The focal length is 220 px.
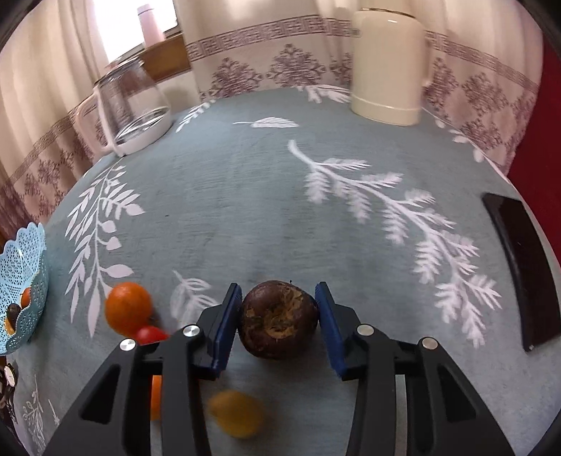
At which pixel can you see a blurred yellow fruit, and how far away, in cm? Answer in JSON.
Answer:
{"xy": [237, 412], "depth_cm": 7.7}

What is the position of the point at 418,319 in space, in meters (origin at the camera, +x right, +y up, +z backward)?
(0.086, -0.056, -0.110)

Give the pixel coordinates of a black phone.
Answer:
(521, 268)

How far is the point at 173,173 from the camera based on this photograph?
0.258m

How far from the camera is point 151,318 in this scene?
0.442 feet

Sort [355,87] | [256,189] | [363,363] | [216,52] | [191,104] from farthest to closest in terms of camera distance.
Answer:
[191,104] > [216,52] > [355,87] > [256,189] > [363,363]

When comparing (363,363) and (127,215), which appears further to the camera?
(127,215)

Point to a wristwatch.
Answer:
[9,376]

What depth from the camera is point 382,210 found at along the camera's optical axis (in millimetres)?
170

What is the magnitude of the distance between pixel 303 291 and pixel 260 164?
0.165 meters

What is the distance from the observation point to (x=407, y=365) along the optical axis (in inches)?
2.36

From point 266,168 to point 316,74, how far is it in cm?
38.4

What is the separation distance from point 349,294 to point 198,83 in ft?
1.834

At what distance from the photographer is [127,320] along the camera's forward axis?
11.0 cm

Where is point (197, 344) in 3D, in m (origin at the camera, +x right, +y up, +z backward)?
(-0.030, -0.043, -0.069)

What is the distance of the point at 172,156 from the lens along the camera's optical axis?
291 millimetres

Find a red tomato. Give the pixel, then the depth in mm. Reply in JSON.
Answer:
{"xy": [149, 335], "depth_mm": 106}

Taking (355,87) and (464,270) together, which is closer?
(464,270)

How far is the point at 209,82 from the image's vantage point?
1.426 feet

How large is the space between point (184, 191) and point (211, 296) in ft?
0.441

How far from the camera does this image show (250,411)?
7.9 centimetres
